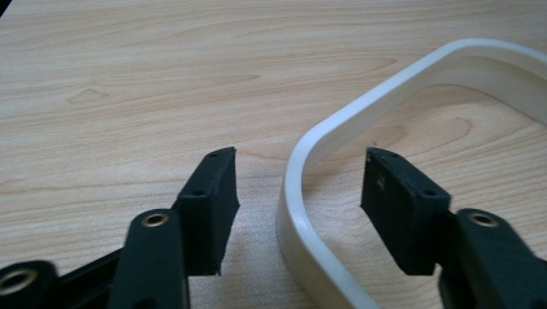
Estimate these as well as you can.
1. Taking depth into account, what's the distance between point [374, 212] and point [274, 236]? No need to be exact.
5 centimeters.
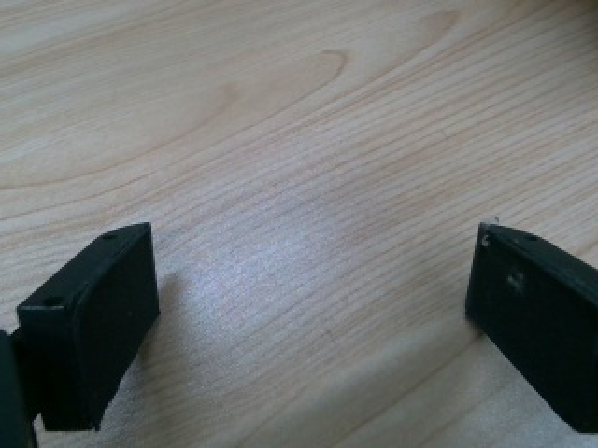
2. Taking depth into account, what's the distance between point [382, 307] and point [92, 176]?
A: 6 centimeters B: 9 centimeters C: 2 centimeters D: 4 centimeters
B
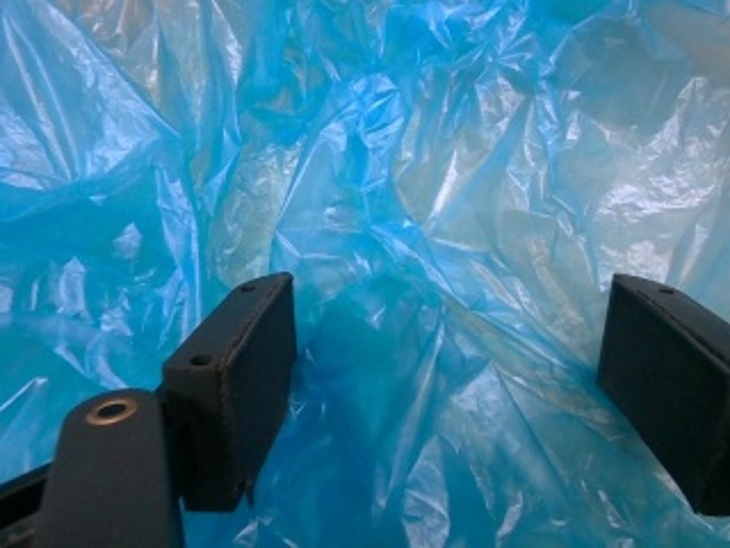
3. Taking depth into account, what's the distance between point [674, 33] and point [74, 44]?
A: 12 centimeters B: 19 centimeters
B
